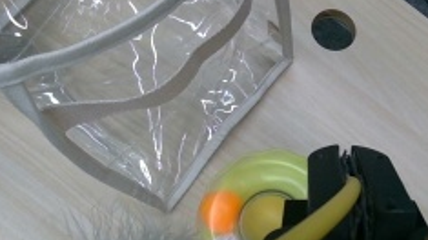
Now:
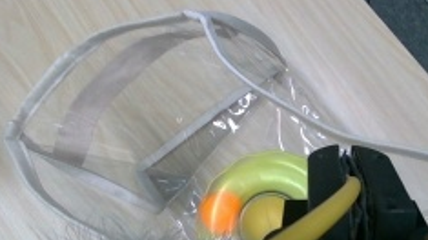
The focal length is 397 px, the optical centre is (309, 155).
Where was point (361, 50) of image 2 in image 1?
out of view
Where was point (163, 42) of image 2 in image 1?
out of view
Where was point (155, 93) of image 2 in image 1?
out of view
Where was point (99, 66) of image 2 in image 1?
out of view
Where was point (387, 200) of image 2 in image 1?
on the gripper
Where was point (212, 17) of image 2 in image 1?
out of view
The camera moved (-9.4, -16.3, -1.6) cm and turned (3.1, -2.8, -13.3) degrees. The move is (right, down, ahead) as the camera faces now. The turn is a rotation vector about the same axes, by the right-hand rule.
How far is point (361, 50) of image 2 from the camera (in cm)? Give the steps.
Match in image 1: out of view, so can't triangulate
Depth ≈ 48.1 cm
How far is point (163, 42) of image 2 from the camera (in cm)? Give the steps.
Match in image 1: out of view, so can't triangulate
Depth ≈ 32.1 cm
